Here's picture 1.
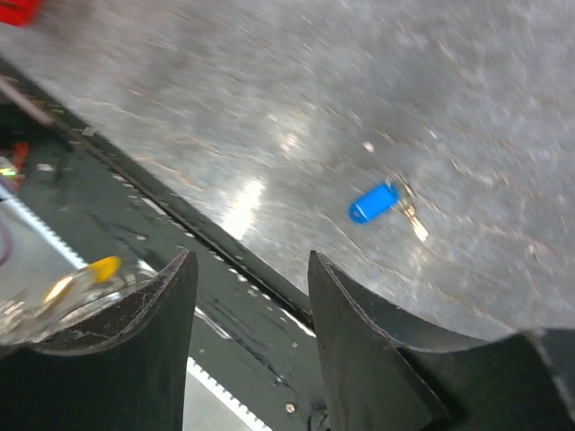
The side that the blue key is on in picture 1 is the right.
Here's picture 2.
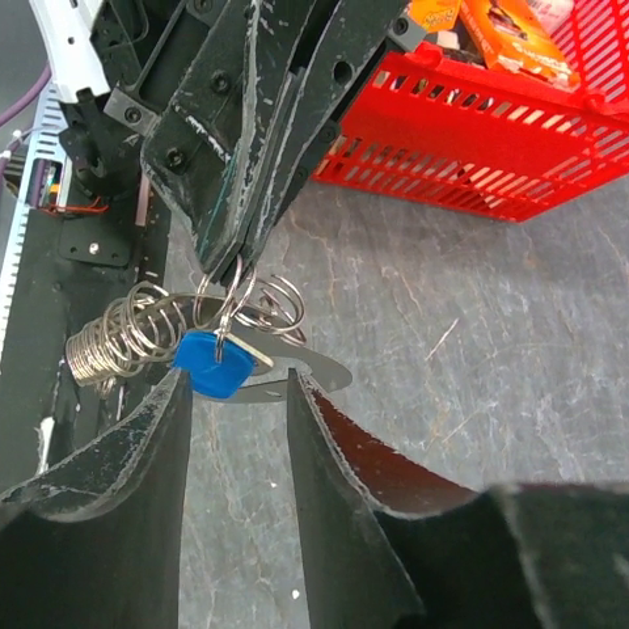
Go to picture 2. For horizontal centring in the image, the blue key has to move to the right.
